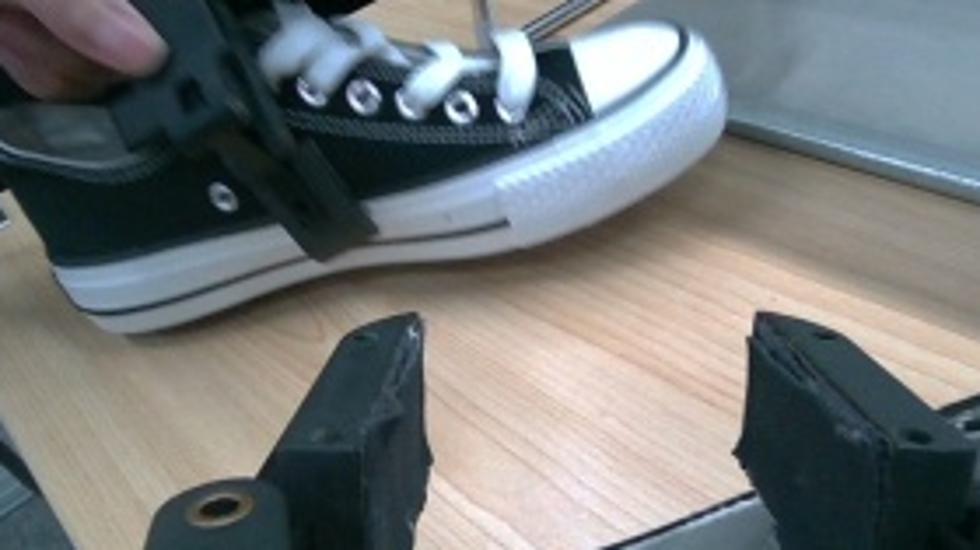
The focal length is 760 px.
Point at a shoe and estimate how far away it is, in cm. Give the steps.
Pixel: (498, 145)
Edge pixels: (23, 209), (710, 58)
Size in the image = sqrt((710 - 23)**2 + (209 - 58)**2) = 703 px
Actual size ~ 24.3 cm
Distance = focal length * actual size / size in the image = 760 * 24.3 / 703 = 26.3 cm
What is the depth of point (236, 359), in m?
0.279
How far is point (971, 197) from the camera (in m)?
0.266
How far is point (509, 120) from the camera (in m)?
0.249
